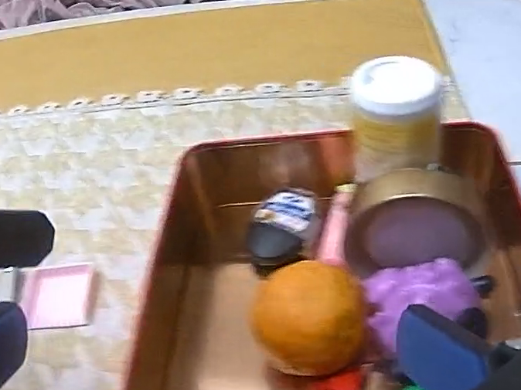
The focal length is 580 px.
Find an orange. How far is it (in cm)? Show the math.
Pixel: (310, 308)
Edge pixels: (305, 374), (310, 260)
Span in the image = sqrt((310 - 305)^2 + (374 - 260)^2) = 114 px
True span ≈ 5.2 cm
Distance from the camera = focal length * true span / span in the image = 580 * 5.2 / 114 = 26.5 cm
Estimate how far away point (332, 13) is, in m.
0.562
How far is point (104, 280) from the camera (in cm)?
35.8
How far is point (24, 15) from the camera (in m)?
1.090
